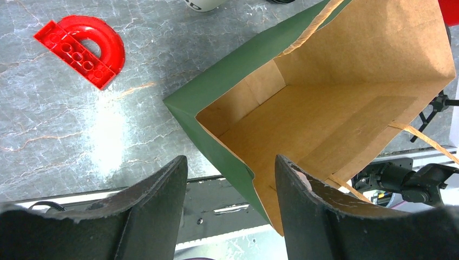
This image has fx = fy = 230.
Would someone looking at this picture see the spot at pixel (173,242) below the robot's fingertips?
Yes.
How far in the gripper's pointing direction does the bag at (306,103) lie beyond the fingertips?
About 15.5 cm.
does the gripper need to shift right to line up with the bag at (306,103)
Yes
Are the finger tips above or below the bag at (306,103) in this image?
Below.
